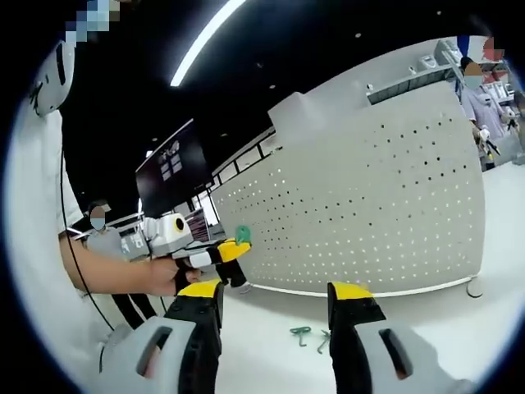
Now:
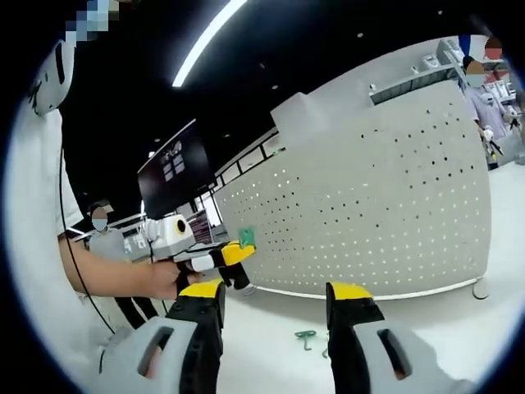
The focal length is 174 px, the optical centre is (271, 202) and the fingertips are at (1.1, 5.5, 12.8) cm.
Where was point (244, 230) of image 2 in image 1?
[240, 228]
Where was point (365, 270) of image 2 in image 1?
[359, 268]
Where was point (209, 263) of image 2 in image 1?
[207, 259]
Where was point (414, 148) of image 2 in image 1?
[407, 148]
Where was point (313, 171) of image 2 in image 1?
[310, 170]
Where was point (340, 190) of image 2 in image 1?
[333, 189]
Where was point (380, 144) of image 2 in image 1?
[374, 144]
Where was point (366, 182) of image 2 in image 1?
[360, 182]
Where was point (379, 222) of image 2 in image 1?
[372, 221]
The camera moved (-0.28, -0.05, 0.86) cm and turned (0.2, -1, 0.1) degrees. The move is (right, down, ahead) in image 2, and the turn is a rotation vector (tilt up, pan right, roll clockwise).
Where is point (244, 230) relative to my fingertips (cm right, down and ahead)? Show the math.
In image 1: (240, 228)
Lens distortion: small
With the camera's turn undone = (240, 228) rotated by (-0.2, 1, -0.1) degrees = (243, 229)
Disparity in x = 243 - 244 = -1 px, too small to triangulate
Depth ~ 25.9 cm
Right of the camera ~ -4.2 cm
Down from the camera ~ 4.3 cm
From the fingertips = (right, down, depth) - fingertips = (-4.2, 4.3, 25.9) - (1.1, 5.5, 12.8) = (-5.3, -1.2, 13.1) cm
If I closed now, would that point be between the fingertips? no
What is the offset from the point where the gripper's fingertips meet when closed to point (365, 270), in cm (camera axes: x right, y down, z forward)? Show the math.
In image 1: (359, 268)
Lens distortion: too large to triangulate
Depth ~ 30.0 cm
Right of the camera ~ 19.2 cm
Down from the camera ~ 14.0 cm
From the fingertips = (right, down, depth) - fingertips = (19.2, 14.0, 30.0) - (1.1, 5.5, 12.8) = (18.1, 8.5, 17.2) cm
If I closed now, would that point be between the fingertips? no
